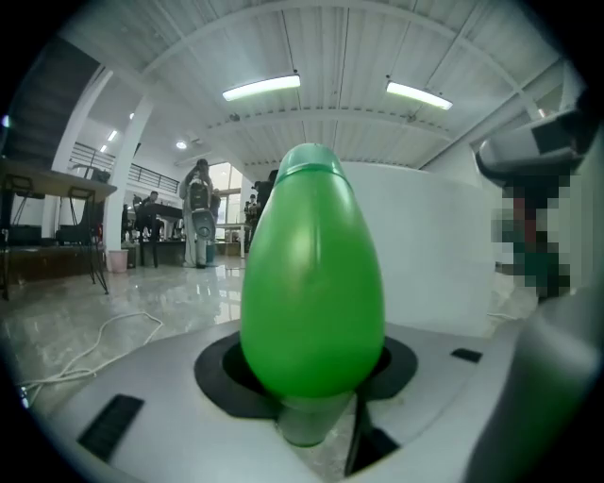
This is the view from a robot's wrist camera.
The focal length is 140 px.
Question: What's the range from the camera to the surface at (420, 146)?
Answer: The depth of the surface at (420, 146) is 277.4 centimeters.

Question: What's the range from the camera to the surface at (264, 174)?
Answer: The depth of the surface at (264, 174) is 511.1 centimeters.

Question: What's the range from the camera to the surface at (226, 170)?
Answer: The depth of the surface at (226, 170) is 659.3 centimeters.

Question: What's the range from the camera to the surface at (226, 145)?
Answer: The depth of the surface at (226, 145) is 313.1 centimeters.

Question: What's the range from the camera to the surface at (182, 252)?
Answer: The depth of the surface at (182, 252) is 214.7 centimeters.

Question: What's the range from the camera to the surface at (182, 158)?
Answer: The depth of the surface at (182, 158) is 563.1 centimeters.

